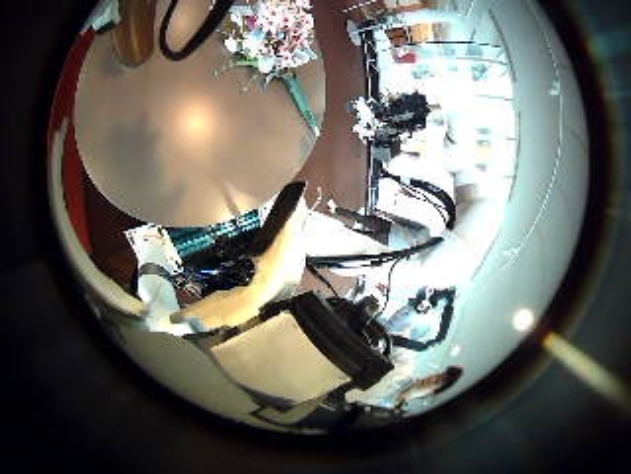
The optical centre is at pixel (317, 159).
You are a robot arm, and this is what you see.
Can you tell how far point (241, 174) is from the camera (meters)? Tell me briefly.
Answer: The depth of point (241, 174) is 0.399 m.
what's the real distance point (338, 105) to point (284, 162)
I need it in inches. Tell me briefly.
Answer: Point (338, 105) and point (284, 162) sit about 75.1 in from each other.
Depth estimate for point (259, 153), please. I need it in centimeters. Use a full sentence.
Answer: From the viewpoint of this photo, point (259, 153) is 43.8 cm away.
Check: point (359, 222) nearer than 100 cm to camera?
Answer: No.
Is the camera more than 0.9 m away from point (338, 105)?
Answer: Yes.
